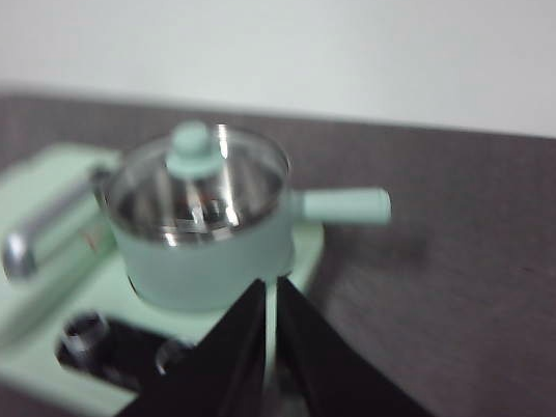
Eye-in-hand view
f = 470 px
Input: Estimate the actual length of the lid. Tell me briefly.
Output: I'd say 151 mm.
